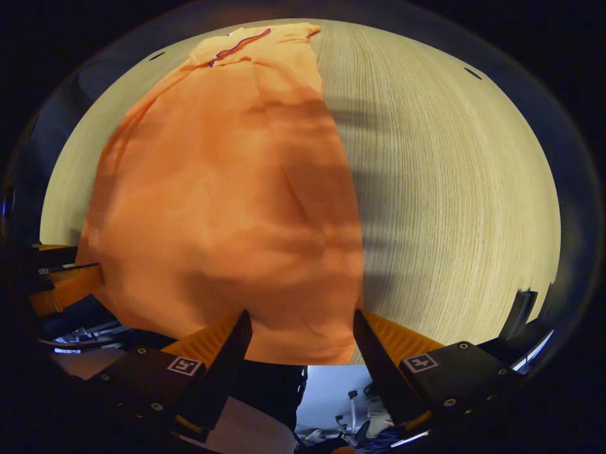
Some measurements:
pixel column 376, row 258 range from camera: 14 cm
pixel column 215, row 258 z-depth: 13 cm
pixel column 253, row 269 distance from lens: 13 cm
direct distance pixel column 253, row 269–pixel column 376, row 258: 9 cm
